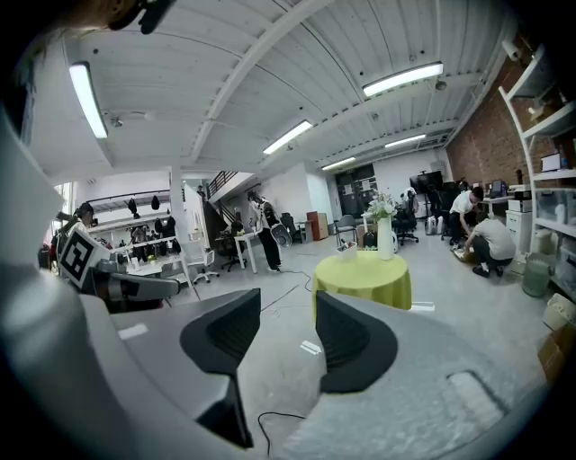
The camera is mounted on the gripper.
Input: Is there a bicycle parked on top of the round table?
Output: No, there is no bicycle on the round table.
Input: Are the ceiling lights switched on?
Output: Yes, they're lit.
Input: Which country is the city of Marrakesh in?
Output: Marrakesh is in Morocco.
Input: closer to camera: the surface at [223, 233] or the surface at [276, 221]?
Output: The nearer one is the surface at [276, 221].
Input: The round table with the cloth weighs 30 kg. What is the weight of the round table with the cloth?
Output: The round table weighs 30 kg.
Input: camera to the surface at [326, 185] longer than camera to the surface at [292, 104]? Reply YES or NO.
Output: YES.
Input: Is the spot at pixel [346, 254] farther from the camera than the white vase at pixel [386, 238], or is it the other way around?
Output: Farther: the spot at pixel [346, 254]
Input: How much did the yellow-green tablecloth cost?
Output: Can't tell from the photo.
